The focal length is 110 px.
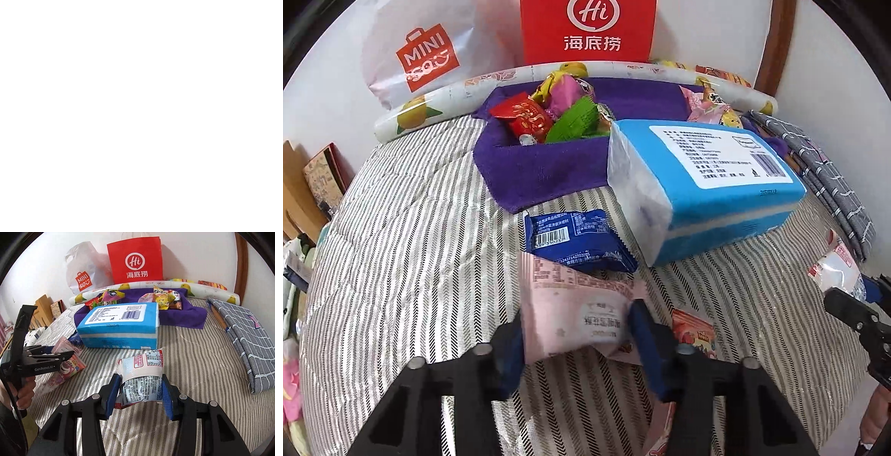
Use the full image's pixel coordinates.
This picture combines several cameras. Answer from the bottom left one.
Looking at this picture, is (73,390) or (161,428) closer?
(161,428)

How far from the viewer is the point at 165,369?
163 millimetres

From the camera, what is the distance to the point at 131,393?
0.318 ft

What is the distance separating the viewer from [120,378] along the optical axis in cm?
10.9

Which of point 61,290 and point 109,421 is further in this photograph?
point 61,290

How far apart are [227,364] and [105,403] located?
0.209 meters

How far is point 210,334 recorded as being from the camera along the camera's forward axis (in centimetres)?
20.9

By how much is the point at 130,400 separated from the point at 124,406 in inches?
0.44

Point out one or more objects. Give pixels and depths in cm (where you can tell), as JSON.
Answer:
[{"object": "white snack packet", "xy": [141, 378], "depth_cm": 10.3}, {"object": "red paper bag", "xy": [135, 261], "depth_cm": 33.1}, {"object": "folded grey checked sheet", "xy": [247, 339]}]

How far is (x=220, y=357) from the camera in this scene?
16.2 cm

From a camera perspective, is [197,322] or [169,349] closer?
[169,349]

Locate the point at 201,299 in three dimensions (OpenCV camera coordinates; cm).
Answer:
(26.9, -21.4, 36.3)

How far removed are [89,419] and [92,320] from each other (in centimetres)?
17.6

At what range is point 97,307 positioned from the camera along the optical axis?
226 millimetres

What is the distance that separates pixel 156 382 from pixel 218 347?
0.174m

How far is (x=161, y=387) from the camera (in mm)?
101

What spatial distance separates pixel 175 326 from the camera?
0.239 meters

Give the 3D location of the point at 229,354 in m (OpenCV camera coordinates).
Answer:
(0.190, 0.010, 0.165)
